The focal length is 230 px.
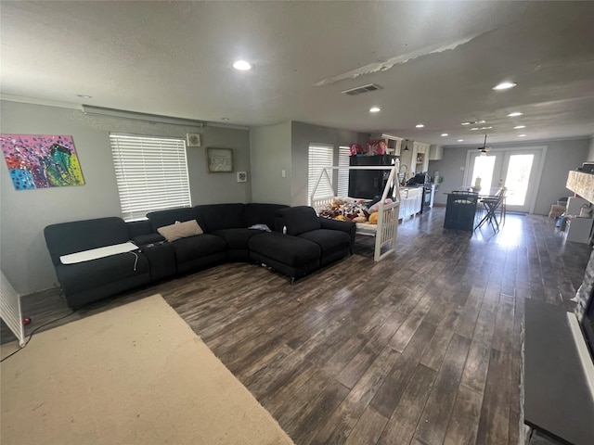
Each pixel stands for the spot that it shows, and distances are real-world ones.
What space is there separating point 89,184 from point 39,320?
175cm

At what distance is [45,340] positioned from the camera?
211 cm

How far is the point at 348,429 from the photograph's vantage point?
1.38 m

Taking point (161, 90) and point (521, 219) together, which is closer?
point (161, 90)

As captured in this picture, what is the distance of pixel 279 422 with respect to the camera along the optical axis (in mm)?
1420

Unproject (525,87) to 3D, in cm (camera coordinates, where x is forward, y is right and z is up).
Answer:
(236, 233, 137)

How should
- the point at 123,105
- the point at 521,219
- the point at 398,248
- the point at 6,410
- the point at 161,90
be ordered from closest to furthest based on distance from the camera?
the point at 6,410 < the point at 161,90 < the point at 123,105 < the point at 398,248 < the point at 521,219

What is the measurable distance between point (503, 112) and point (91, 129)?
5867 millimetres

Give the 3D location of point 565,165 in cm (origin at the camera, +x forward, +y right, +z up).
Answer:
(703, 814, 173)

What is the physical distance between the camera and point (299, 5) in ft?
3.77

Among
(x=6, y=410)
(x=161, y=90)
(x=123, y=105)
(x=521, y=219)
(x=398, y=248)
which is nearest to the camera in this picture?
(x=6, y=410)

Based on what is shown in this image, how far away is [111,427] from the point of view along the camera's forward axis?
1.41 meters

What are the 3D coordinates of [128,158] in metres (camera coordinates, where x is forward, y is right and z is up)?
(3.54, -2.57, 0.97)

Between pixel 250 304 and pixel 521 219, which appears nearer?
pixel 250 304

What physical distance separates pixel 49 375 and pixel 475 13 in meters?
3.65

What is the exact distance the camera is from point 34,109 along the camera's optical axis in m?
2.74

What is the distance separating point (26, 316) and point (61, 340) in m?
0.83

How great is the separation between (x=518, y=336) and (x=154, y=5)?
142 inches

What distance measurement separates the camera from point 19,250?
110 inches

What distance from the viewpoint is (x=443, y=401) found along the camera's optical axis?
1536mm

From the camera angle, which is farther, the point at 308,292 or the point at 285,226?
the point at 285,226

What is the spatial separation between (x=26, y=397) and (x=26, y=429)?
1.02ft

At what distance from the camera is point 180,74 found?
204 cm
